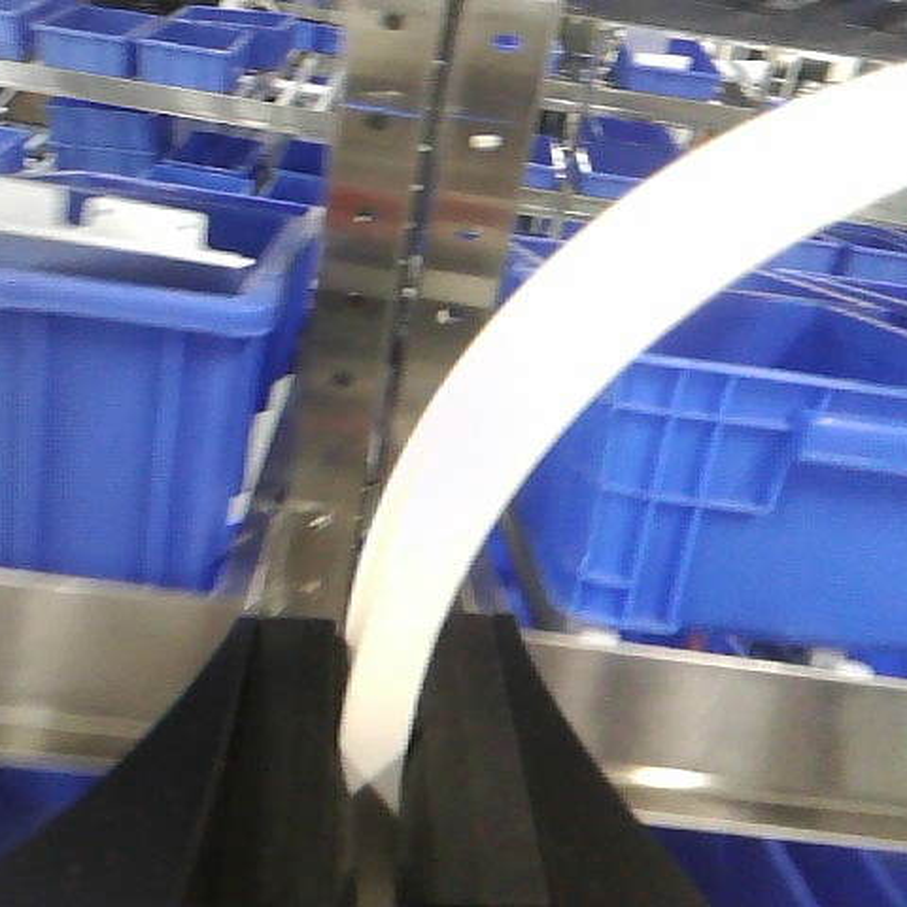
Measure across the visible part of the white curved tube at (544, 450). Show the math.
Real span ≈ 8.0 cm
Endpoints: (353, 663), (888, 69)
Span in pixels = √((888 - 353)² + (663 - 69)²) = 799 px
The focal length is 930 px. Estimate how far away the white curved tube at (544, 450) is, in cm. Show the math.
Distance = focal length · real span / span in pixels = 930 · 8.0 / 799 = 9.3 cm
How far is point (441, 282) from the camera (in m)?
0.535
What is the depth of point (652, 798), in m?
0.504
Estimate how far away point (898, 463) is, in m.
0.483
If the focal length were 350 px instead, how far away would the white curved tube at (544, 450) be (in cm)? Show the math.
Distance = focal length · real span / span in pixels = 350 · 8.0 / 799 = 3.5 cm
